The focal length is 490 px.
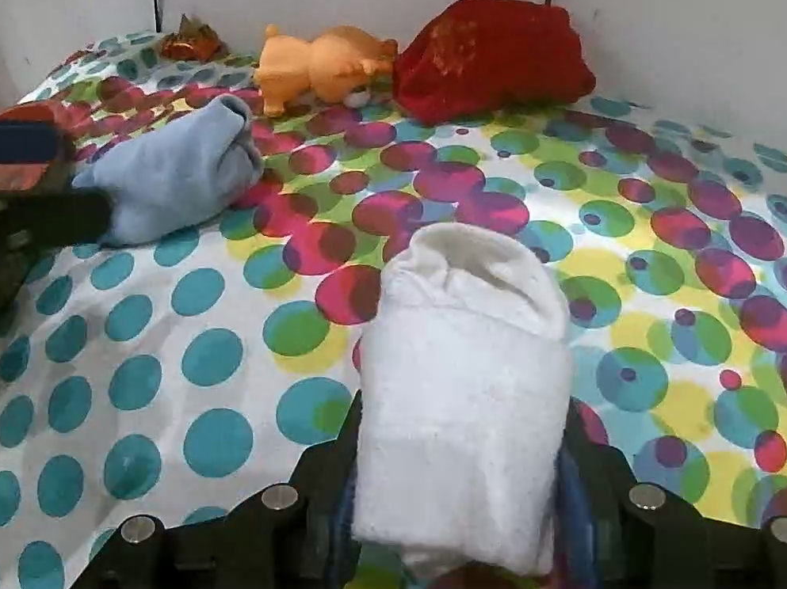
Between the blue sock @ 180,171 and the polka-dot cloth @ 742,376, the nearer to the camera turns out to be the polka-dot cloth.
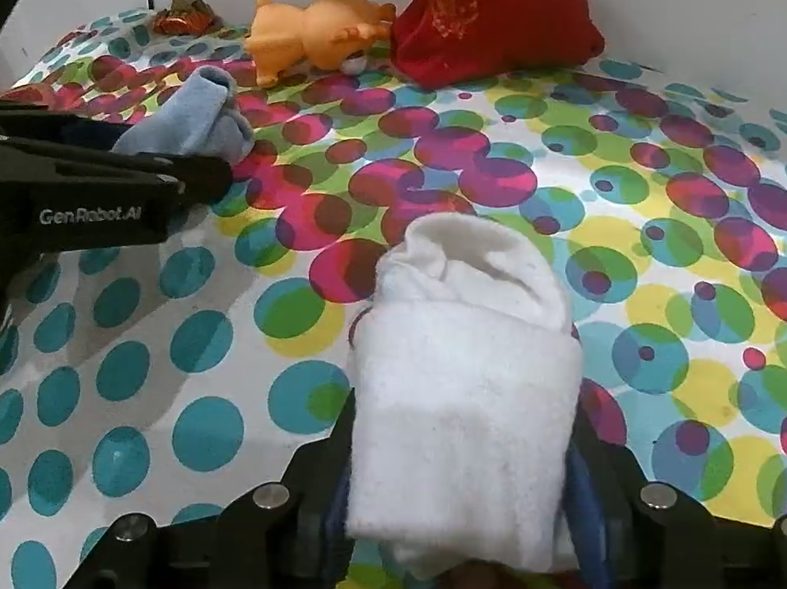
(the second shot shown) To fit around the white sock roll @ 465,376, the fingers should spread 0.042 metres.
